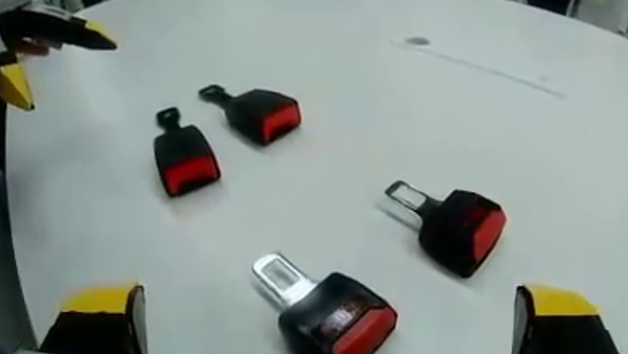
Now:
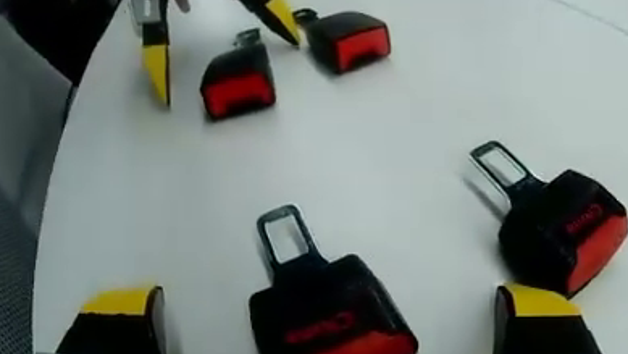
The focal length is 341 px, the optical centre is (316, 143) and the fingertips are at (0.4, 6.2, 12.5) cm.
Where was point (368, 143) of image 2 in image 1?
[306, 196]
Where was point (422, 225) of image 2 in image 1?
[362, 246]
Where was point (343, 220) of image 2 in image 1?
[307, 254]
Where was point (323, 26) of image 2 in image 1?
[246, 107]
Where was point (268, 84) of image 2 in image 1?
[214, 162]
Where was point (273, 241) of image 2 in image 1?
[263, 280]
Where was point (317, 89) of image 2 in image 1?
[250, 160]
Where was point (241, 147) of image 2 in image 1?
[204, 217]
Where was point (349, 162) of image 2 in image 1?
[296, 213]
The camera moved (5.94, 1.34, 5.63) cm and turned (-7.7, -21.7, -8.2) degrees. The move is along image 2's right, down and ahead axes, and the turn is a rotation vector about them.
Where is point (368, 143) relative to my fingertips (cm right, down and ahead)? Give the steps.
Match in image 1: (306, 196)
Lens distortion: small
Corrected for the turn = (306, 196) rotated by (7.7, 21.7, 8.2) degrees = (435, 159)
Parallax in x = 435 - 368 = 67 px
Pixels from centre = 435 - 316 = 119 px
Depth = (focal length * move right - pixels from centre * move ahead) / parallax = (341 * 5.94 - 119 * 5.63) / 67 = (2025.54 - 669.97) / 67 = 1355.57 / 67 = 20.2 cm
Right of the camera = (x - centre x) * depth / focal length = (368 - 316) * 20.2 / 341 = 3.1 cm
Down from the camera = (y - centre y) * depth / focal length = (143 - 143) * 20.2 / 341 = 0.0 cm
From the fingertips = (right, down, depth) - fingertips = (3.1, 0.0, 20.2) - (0.4, 6.2, 12.5) = (2.7, -6.2, 7.7) cm
Is that point where the fingertips would close? no
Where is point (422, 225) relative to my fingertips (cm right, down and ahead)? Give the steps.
Match in image 1: (362, 246)
Lens distortion: small
Corrected for the turn = (362, 246) rotated by (7.7, 21.7, 8.2) degrees = (489, 223)
Parallax in x = 489 - 422 = 67 px
Pixels from centre = 489 - 316 = 173 px
Depth = (focal length * move right - pixels from centre * move ahead) / parallax = (341 * 5.94 - 173 * 5.63) / 67 = (2025.54 - 973.99) / 67 = 1051.55 / 67 = 15.7 cm
Right of the camera ≈ 5.2 cm
Down from the camera ≈ 4.0 cm
From the fingertips = (right, down, depth) - fingertips = (5.2, 4.0, 15.7) - (0.4, 6.2, 12.5) = (4.8, -2.2, 3.2) cm
Is that point where the fingertips would close? no
